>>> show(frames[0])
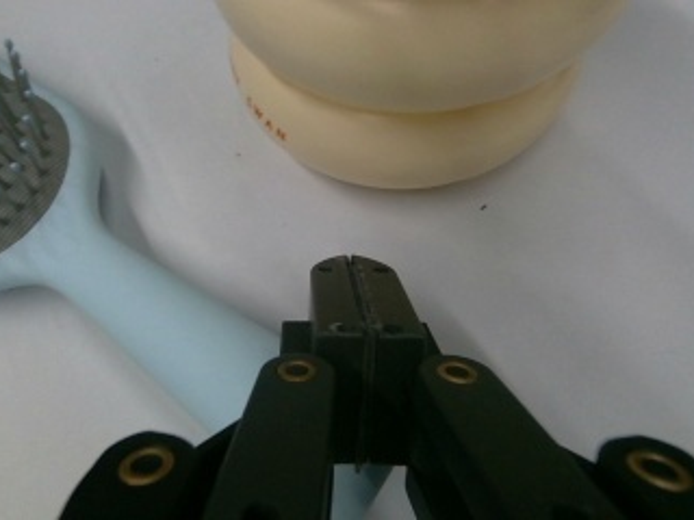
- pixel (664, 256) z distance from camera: 13.8 cm.
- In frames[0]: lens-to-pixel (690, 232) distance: 14.1 cm.
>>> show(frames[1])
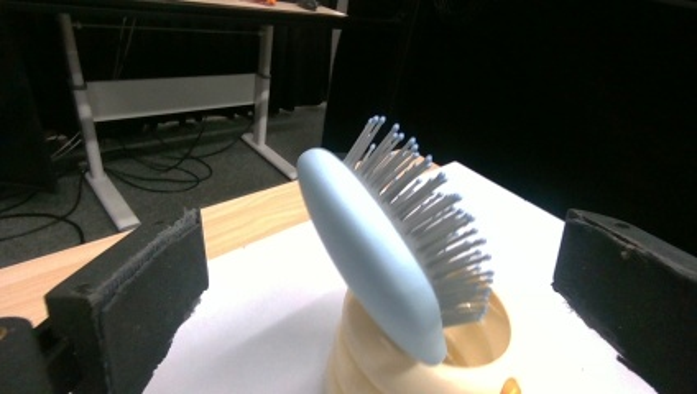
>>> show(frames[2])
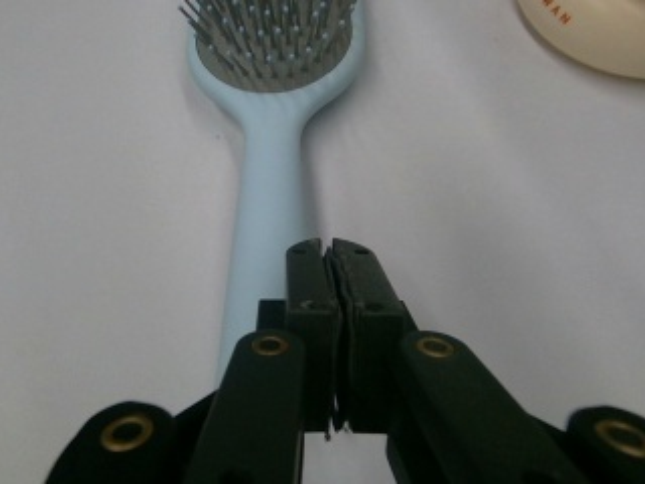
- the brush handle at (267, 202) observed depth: 14.6 cm.
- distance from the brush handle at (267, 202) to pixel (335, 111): 5.7 cm.
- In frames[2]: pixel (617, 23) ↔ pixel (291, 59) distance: 11.5 cm.
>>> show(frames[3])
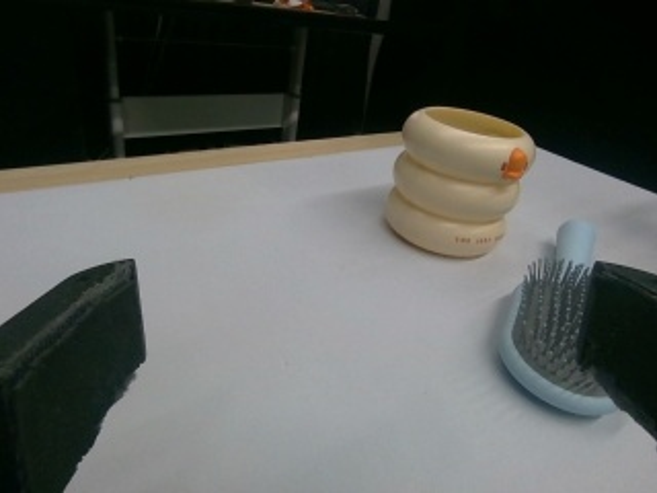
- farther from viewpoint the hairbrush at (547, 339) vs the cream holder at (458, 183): The cream holder.
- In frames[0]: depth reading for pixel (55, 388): 12.2 cm.
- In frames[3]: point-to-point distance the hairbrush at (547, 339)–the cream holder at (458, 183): 13.0 cm.
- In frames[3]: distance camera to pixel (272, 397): 21.9 cm.
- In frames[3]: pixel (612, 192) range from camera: 58.0 cm.
